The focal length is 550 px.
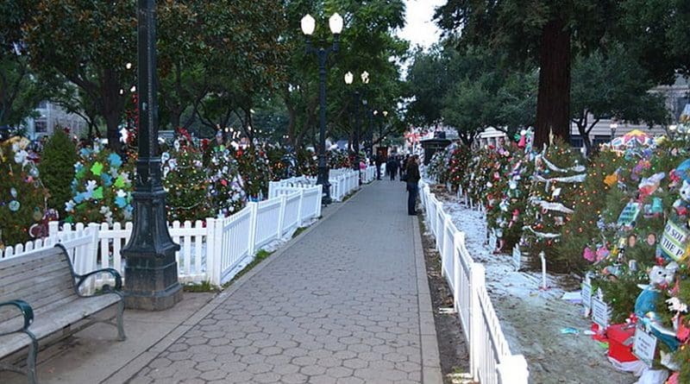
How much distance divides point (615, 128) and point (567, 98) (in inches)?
1506

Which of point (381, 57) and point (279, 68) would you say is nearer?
point (279, 68)

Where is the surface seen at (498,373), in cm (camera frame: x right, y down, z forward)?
(71, 84, 256)

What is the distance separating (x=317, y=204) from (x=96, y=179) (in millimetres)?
7364

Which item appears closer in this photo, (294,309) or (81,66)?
(294,309)

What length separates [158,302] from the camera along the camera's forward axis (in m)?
5.96

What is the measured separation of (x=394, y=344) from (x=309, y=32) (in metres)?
11.5

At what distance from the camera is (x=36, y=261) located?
4.67 m

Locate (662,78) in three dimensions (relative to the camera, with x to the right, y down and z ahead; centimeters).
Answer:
(1108, -394, 1925)

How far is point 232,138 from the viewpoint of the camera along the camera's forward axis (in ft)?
50.6

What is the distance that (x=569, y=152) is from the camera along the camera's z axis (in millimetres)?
8828

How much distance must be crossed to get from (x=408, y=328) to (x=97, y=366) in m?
2.87

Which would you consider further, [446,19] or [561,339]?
[446,19]

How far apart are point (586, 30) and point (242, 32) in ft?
27.9

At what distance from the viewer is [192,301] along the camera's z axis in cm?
643

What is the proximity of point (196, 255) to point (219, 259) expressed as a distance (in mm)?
288

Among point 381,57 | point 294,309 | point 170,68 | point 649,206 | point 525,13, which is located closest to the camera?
point 649,206

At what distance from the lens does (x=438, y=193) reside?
78.2 ft

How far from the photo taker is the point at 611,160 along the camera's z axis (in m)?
6.85

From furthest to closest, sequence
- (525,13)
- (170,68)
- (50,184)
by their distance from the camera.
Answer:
(170,68) > (525,13) > (50,184)

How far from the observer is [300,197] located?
1276 centimetres

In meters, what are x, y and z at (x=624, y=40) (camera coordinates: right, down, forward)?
(7.10, -3.83, 14.01)

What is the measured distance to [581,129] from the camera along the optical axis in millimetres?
40438
